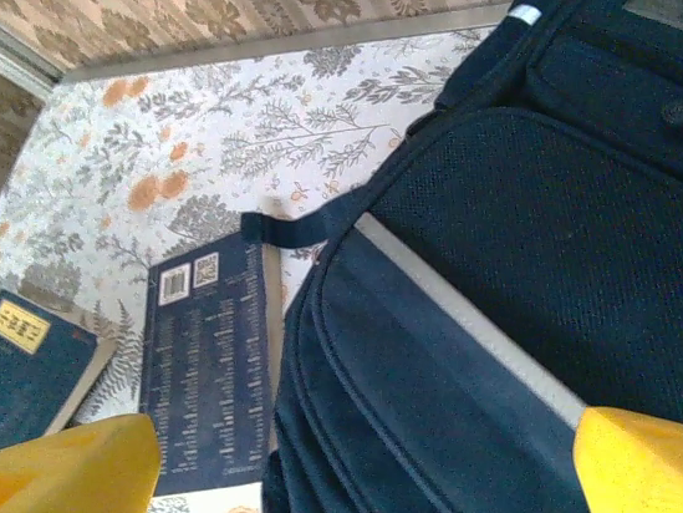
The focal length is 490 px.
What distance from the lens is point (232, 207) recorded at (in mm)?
423

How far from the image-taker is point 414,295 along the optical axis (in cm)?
21.6

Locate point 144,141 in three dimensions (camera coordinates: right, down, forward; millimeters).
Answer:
(-209, -122, 521)

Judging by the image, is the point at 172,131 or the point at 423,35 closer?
the point at 423,35

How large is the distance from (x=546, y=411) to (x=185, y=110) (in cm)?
45.9

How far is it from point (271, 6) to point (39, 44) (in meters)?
0.40

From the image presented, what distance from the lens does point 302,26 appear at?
0.49 metres

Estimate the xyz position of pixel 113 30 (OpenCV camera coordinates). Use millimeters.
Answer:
(-275, -272, 587)

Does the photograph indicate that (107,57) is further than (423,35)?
Yes

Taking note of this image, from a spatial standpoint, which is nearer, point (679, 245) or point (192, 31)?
point (679, 245)

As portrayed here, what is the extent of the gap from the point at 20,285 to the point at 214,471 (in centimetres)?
35.1

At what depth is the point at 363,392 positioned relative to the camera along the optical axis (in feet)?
0.69

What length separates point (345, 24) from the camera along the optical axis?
46.4 cm

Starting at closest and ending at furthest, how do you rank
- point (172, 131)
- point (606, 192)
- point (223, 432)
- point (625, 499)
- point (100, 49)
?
1. point (625, 499)
2. point (606, 192)
3. point (223, 432)
4. point (172, 131)
5. point (100, 49)

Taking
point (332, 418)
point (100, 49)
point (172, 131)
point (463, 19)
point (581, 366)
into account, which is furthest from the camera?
point (100, 49)

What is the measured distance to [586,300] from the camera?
0.19 metres

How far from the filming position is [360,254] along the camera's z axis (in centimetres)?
23.9

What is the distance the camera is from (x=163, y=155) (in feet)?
1.63

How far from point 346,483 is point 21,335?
1.309 feet

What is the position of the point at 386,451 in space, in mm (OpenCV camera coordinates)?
(19, 84, 209)

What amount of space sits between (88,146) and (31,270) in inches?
6.05

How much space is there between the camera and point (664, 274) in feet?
0.58

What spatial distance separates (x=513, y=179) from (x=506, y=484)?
13.0 cm
